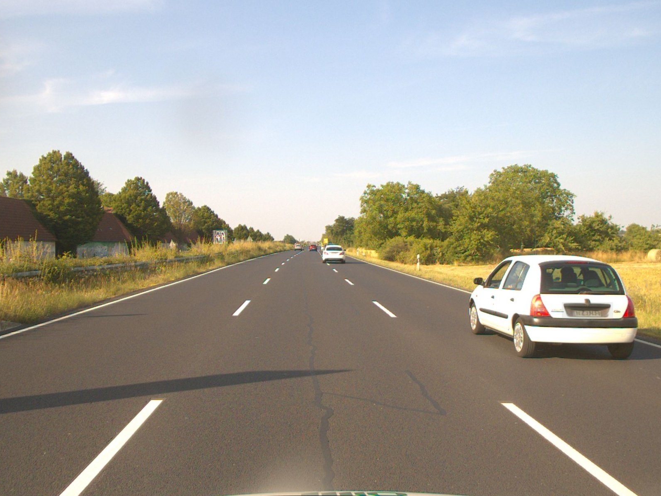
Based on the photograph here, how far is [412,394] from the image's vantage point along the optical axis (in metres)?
7.02

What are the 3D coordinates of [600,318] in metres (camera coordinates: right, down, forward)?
(3.37, 0.84, 8.40)

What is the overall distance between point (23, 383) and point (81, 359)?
5.58 ft

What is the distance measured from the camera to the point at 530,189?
71.1m

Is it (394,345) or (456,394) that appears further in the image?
(394,345)

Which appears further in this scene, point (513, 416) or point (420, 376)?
point (420, 376)

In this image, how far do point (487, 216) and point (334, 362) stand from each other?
6020 cm

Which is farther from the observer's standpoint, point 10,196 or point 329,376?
point 10,196

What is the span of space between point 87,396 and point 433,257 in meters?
62.2

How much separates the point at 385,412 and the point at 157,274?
24590mm

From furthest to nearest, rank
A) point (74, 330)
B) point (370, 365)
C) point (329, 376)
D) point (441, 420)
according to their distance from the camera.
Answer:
point (74, 330) > point (370, 365) > point (329, 376) > point (441, 420)

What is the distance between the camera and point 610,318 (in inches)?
331

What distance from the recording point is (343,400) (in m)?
6.74

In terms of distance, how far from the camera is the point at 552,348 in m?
8.56

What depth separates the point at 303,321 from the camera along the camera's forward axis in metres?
13.5

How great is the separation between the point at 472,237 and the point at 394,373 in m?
58.7

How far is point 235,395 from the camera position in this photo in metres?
6.84

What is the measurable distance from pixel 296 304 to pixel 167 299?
4.02m

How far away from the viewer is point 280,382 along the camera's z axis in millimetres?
7542

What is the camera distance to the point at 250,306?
16725 mm

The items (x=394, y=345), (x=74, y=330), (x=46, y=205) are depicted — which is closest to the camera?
(x=394, y=345)

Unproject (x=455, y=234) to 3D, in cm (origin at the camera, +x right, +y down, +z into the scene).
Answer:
(1253, -126, 6727)

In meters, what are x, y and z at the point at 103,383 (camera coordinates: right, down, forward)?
(-2.57, 1.45, 7.49)
